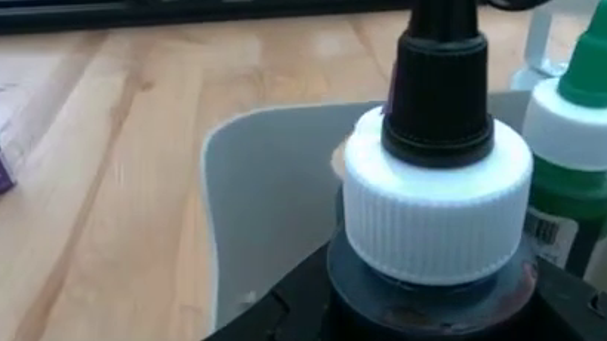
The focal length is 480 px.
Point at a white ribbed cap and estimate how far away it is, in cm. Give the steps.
Location: (433, 217)
Endpoints: (344, 192), (524, 209)
Size in pixels = √((524 − 344)² + (209 − 192)²) = 181 px
True size ≈ 2.7 cm
Distance = focal length × true size ÷ size in pixels = 480 × 2.7 ÷ 181 = 7.2 cm
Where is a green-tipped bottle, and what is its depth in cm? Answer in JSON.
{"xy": [581, 122], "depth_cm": 11.6}
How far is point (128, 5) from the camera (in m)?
0.476
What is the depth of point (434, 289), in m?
0.074
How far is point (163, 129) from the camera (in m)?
0.309
